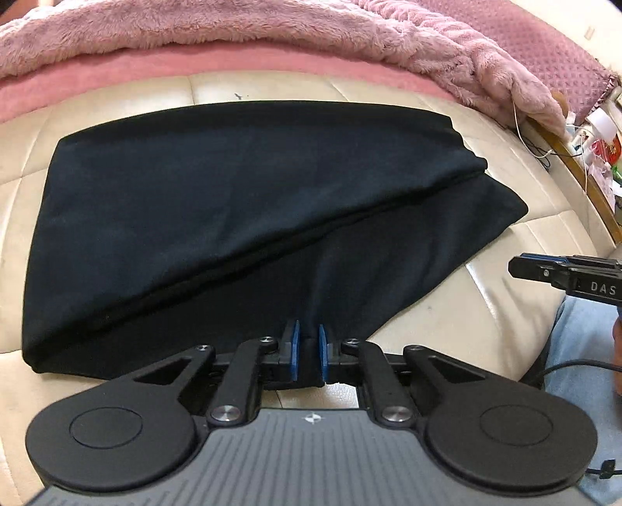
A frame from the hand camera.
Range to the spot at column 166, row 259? 154 mm.
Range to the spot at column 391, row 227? 224 mm.
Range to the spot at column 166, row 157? 194 mm.
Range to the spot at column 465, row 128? 445 mm.
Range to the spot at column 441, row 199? 259 mm.
